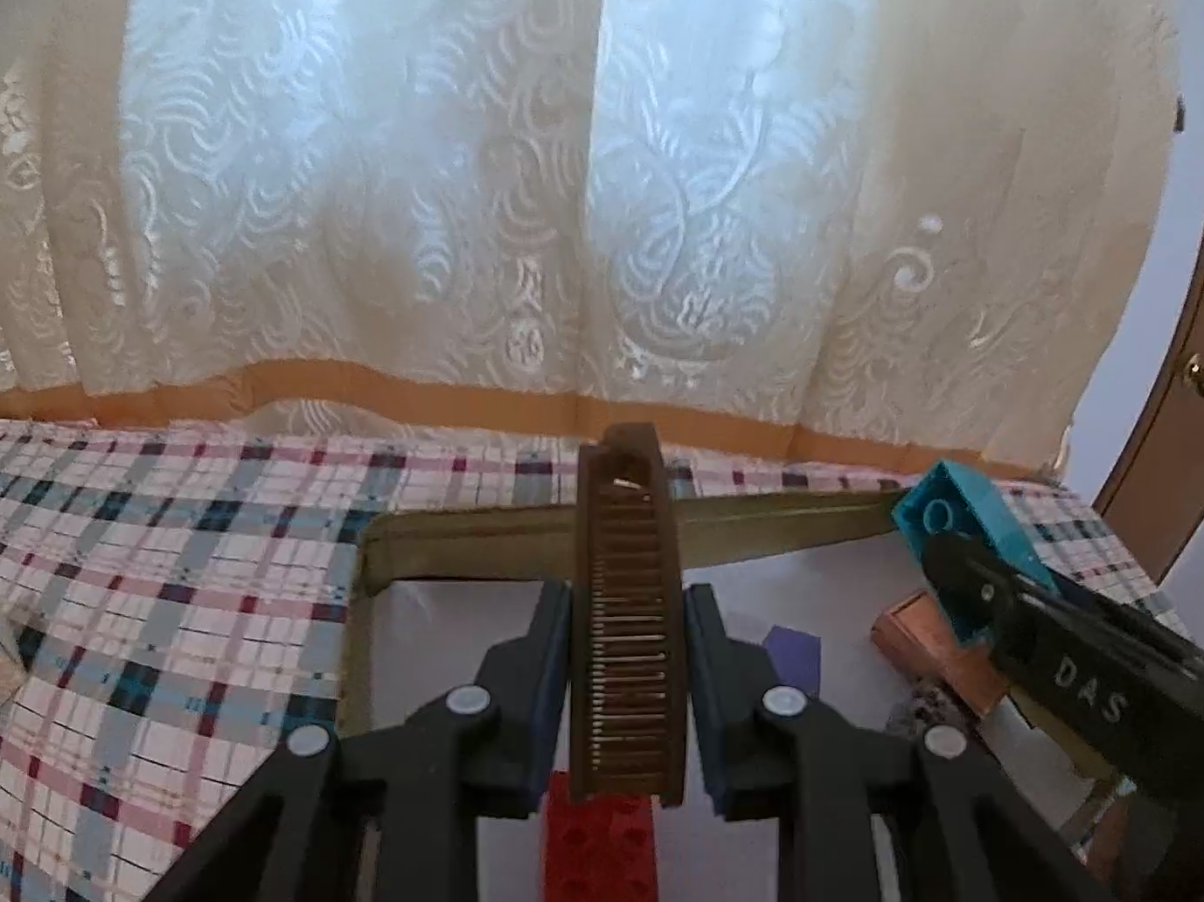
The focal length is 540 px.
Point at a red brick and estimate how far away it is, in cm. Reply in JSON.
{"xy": [601, 883], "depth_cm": 11.1}
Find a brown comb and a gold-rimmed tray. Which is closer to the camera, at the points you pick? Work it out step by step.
Brown comb: pixel (629, 629), depth ≈ 10.6 cm
Gold-rimmed tray: pixel (485, 537), depth ≈ 20.4 cm
Compare the depths: 10.6 < 20.4
Closer: brown comb
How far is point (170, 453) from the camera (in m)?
0.244
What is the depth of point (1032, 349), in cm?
31.9
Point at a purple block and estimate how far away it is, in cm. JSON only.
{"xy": [796, 651], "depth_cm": 17.3}
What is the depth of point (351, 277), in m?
0.260
